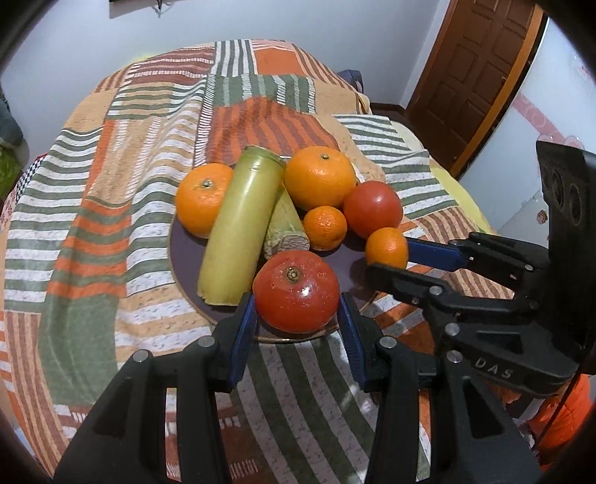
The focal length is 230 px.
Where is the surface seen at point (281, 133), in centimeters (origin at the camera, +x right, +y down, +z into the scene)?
(-2.4, -14.4, 28.5)

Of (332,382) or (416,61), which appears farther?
(416,61)

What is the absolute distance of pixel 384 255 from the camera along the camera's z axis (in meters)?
0.134

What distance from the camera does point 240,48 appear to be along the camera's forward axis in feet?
1.374

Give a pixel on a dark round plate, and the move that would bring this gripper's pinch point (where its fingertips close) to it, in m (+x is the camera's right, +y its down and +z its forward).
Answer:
(349, 261), offset (0.043, -0.017, 0.060)

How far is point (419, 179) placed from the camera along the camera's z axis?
0.971 ft

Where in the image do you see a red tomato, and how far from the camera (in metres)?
(296, 290), 0.105 metres

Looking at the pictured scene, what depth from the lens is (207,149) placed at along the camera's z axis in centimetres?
24.4

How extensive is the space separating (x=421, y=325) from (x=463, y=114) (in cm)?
196.0

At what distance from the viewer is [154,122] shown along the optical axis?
0.276m

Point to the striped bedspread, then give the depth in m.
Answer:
(123, 223), 0.183 m

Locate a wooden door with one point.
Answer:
[472,75]

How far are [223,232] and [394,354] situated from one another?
4.54 inches

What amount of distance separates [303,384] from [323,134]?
0.970ft

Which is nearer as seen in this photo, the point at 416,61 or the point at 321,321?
the point at 321,321

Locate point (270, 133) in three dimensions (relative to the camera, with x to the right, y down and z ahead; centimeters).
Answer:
(-3.8, -14.4, 28.4)

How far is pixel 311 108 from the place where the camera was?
384 millimetres

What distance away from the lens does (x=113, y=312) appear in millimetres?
133

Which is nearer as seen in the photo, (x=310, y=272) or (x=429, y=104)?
(x=310, y=272)

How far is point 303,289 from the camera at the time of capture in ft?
0.346
